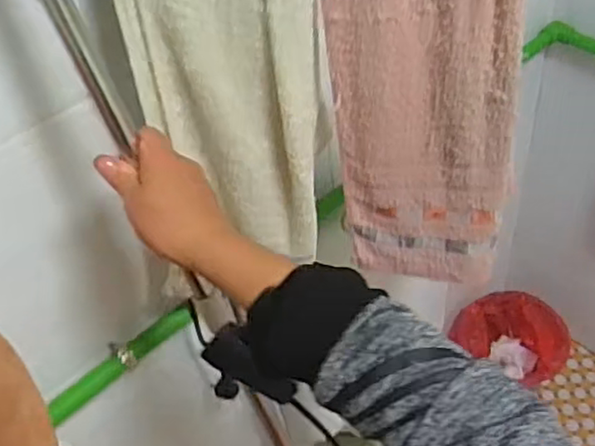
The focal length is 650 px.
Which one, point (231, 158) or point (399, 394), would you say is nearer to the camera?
point (399, 394)

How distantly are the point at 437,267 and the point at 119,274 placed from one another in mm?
350

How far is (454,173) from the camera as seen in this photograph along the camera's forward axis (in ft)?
1.958

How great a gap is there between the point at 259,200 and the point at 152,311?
0.236m

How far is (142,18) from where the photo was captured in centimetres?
53.7

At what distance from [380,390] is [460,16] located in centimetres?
29.1

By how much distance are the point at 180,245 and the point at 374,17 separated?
0.224 m

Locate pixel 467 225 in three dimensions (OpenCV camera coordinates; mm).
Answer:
(173, 2, 639)

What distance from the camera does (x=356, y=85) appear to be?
1.790 feet

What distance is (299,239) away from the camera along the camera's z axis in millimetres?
686

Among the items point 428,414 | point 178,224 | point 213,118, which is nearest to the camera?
point 428,414

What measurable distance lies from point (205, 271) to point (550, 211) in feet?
4.251

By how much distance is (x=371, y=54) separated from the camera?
1.706 feet

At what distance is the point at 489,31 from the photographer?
1.626 feet

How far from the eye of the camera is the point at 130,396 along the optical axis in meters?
0.970

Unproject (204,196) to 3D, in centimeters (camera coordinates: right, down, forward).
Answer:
(-6.4, -1.9, 49.3)

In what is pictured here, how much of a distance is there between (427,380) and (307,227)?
1.046 ft

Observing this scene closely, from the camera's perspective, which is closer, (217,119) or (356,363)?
(356,363)

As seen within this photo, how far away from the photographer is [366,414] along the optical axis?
15.61 inches

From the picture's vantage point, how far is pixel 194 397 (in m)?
0.987

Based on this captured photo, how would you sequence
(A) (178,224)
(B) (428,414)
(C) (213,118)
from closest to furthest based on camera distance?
(B) (428,414) < (A) (178,224) < (C) (213,118)

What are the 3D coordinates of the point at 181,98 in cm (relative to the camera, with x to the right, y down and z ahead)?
(-9.6, -10.8, 59.1)
